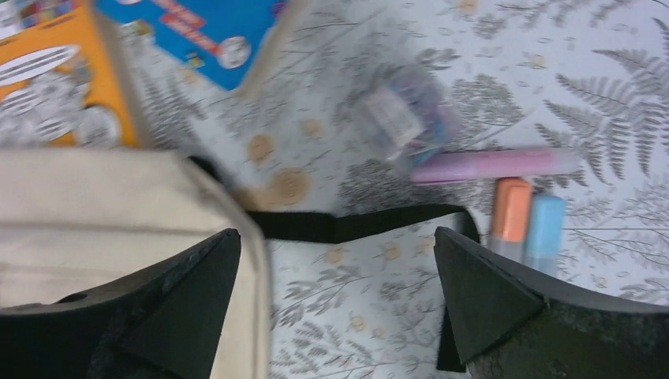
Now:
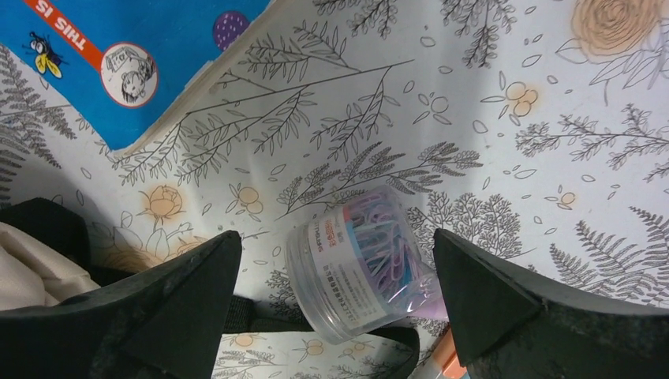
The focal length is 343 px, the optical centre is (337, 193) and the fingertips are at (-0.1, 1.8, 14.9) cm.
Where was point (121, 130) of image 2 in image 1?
[231, 81]
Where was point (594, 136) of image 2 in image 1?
[530, 10]
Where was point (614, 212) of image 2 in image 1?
[582, 59]
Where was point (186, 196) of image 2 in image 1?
[272, 139]
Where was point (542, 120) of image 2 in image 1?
[485, 12]
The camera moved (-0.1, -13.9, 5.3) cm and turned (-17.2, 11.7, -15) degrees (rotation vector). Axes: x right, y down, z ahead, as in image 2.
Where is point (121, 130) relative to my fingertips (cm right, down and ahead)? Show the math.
Same point in image 1: (231, 81)
Lens distortion: small
Corrected for the turn = (231, 81) rotated by (17.2, -11.7, 15) degrees = (179, -110)
Shift in y = -110 - 130 = -240 px
Pixels from centre = -110 - 193 = -303 px
Depth = (focal length * move down - pixels from centre * move ahead) / shift = (343 * (-13.9) - (-303) * 5.3) / (-240) = (-4767.7 - (-1605.9)) / (-240) = -3161.8 / (-240) = 13.2 cm
Right of the camera = (x - centre x) * depth / focal length = (121 - 337) * 13.2 / 343 = -8.3 cm
Down from the camera = (y - centre y) * depth / focal length = (130 - 193) * 13.2 / 343 = -2.4 cm
From the fingertips = (right, down, depth) - fingertips = (-8.3, -2.4, 13.2) - (-0.1, 1.8, 14.9) = (-8.2, -4.2, -1.7) cm
Between the fingers? no
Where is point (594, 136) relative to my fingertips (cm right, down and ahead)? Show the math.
Same point in image 1: (530, 10)
Lens distortion: small
Corrected for the turn = (530, 10) rotated by (17.2, -11.7, 15) degrees = (531, -60)
Shift in y = -60 - 136 = -196 px
Pixels from centre = -60 - 193 = -253 px
Depth = (focal length * move down - pixels from centre * move ahead) / shift = (343 * (-13.9) - (-253) * 5.3) / (-196) = (-4767.7 - (-1340.9)) / (-196) = -3426.8 / (-196) = 17.5 cm
Right of the camera ≈ 13.3 cm
Down from the camera ≈ -2.9 cm
From the fingertips = (right, down, depth) - fingertips = (13.3, -2.9, 17.5) - (-0.1, 1.8, 14.9) = (13.4, -4.7, 2.6) cm
Between the fingers? no
